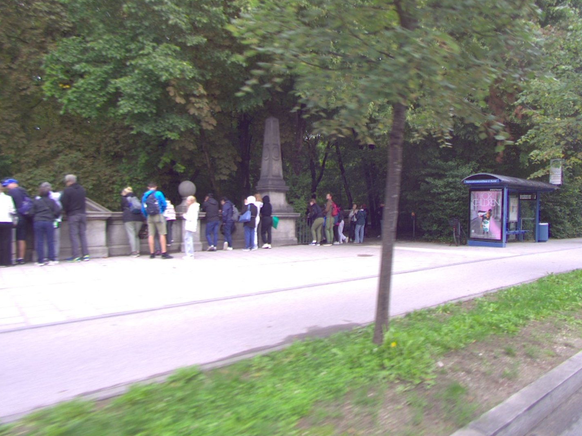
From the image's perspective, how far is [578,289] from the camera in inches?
253

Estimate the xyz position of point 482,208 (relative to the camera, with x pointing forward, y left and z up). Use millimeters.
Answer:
(15082, -7178, 356)

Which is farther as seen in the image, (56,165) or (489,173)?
(489,173)

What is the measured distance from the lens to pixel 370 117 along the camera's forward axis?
402 centimetres

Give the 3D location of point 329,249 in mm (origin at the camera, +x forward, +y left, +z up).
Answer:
(12340, -1191, -929)

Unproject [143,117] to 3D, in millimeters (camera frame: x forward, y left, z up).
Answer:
(10884, 3922, 2589)

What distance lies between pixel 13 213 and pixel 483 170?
53.3 ft

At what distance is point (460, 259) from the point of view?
9.87 metres

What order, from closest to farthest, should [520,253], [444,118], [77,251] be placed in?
[444,118]
[77,251]
[520,253]

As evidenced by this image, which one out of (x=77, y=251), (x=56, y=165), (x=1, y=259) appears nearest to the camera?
(x=1, y=259)

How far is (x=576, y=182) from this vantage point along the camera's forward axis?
20744 mm

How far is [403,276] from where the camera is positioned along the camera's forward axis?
7352mm

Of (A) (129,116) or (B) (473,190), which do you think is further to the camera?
(B) (473,190)

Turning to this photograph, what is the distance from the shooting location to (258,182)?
13.4m

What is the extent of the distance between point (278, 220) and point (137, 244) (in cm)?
451

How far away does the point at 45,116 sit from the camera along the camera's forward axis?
2377 cm

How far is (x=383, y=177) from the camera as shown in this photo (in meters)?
22.7

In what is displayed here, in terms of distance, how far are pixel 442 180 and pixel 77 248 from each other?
13.2m

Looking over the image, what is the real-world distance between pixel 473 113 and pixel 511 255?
30.1 ft

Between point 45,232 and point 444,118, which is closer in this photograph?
point 444,118

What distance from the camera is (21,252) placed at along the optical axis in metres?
8.67

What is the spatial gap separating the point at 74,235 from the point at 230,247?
4.13 meters

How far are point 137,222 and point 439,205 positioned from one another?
1192cm
